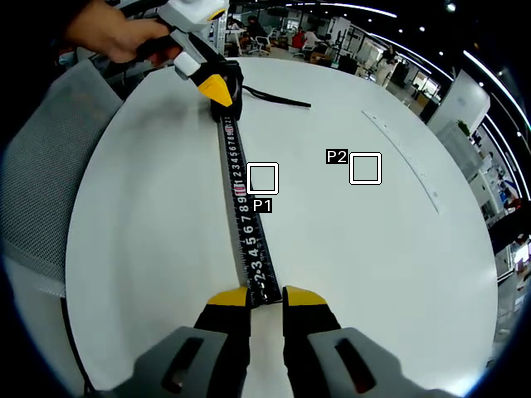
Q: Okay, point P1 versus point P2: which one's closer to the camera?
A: Point P1 is closer.
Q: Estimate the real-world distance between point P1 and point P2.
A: Close to 0.154 metres.
